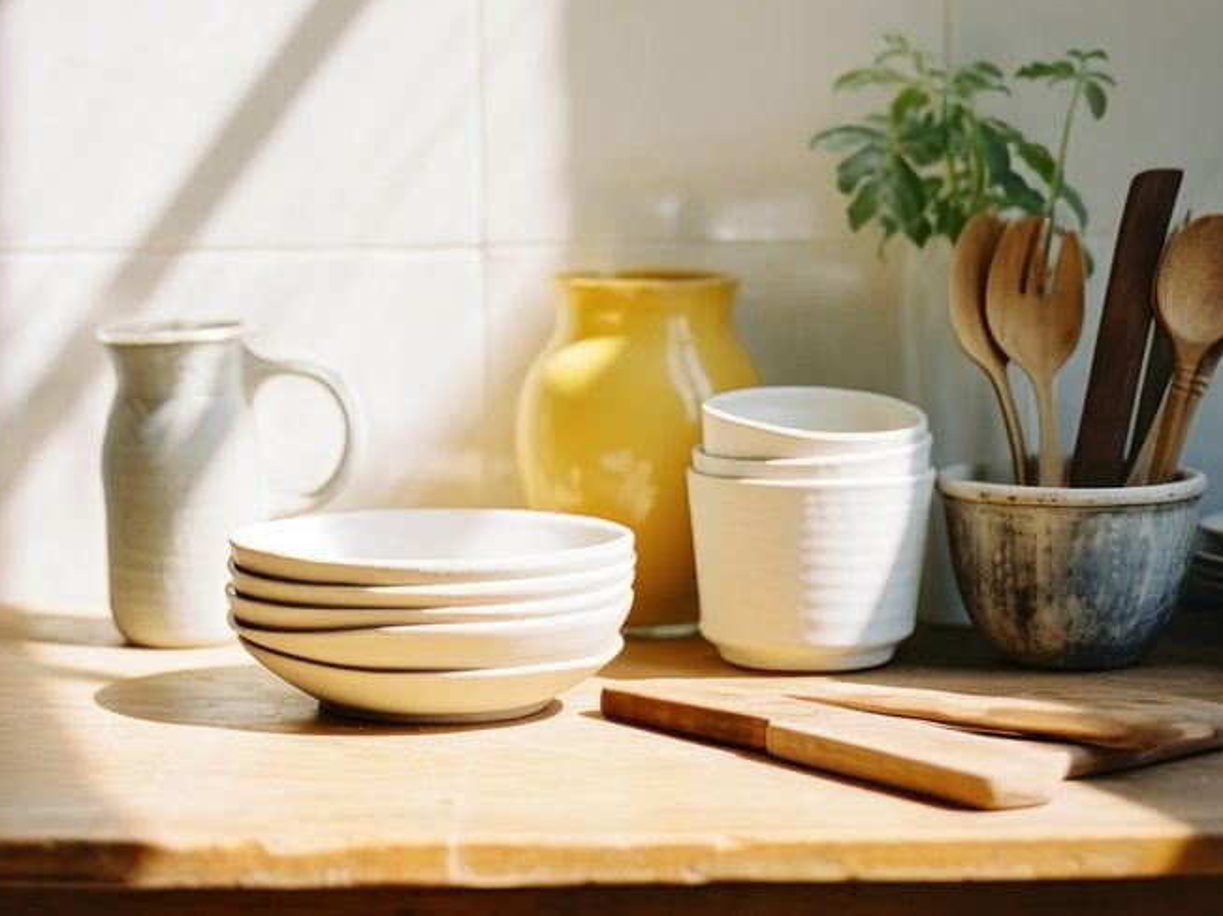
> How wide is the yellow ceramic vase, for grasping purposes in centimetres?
12
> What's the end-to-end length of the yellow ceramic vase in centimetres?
17
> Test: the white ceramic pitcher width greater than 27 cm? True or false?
false
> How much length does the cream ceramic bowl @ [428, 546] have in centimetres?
18
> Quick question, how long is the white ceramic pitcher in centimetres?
16
